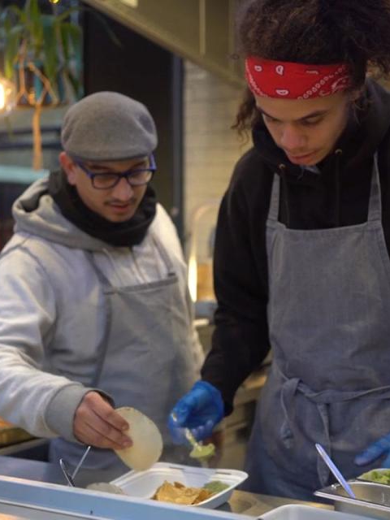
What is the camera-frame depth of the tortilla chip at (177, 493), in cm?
170.2
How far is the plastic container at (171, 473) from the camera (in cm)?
187.5
